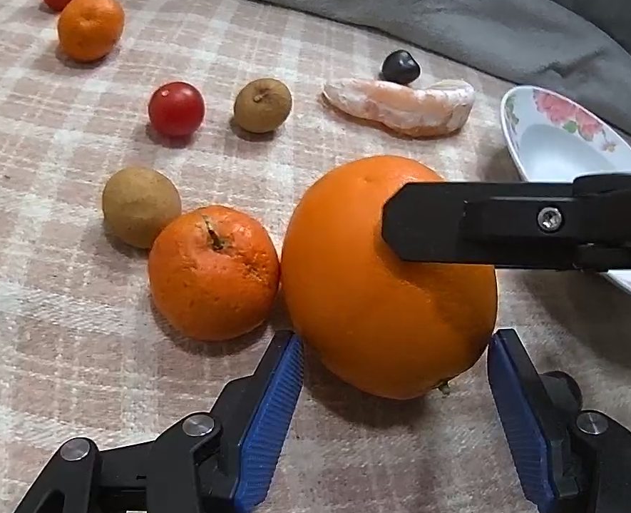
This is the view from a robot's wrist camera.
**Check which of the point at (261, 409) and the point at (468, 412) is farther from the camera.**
The point at (468, 412)

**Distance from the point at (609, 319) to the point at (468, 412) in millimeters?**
~119 mm

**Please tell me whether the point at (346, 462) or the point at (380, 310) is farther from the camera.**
The point at (346, 462)

